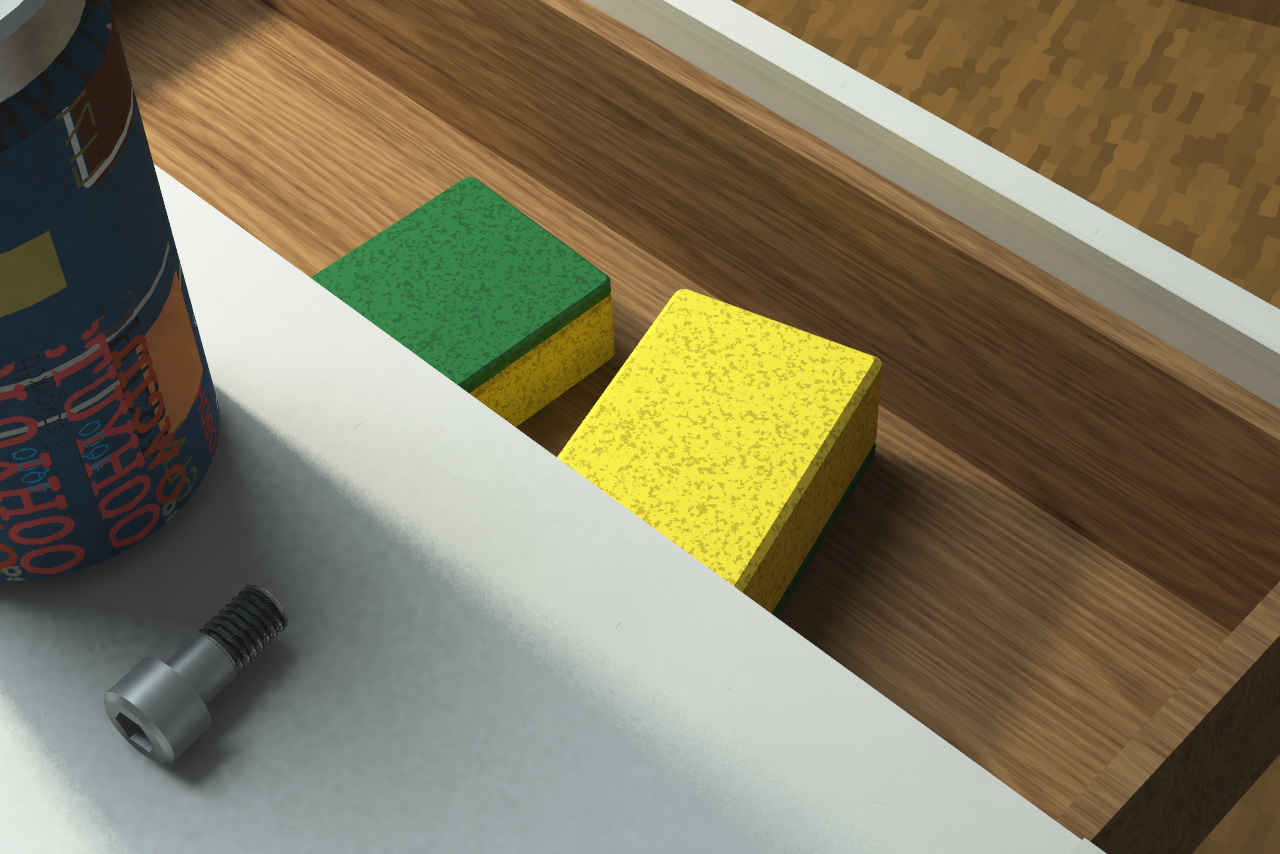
Question: Give the depth of the bolt at pixel <192, 677> relative to the camera.
Answer: 17.0 in

Question: Give the depth of the surface at <185, 235> relative to the camera.
Answer: 20.9 in

Question: Give the depth of the surface at <878, 183> relative to the camera.
Answer: 22.6 in

Question: Give the depth of the surface at <1187, 216> relative to the camera.
Answer: 50.4 in

Question: Give the depth of the surface at <913, 97> relative to the camera.
Answer: 53.3 in

Question: Give the depth of the surface at <850, 853> relative to the camera.
Answer: 16.4 in

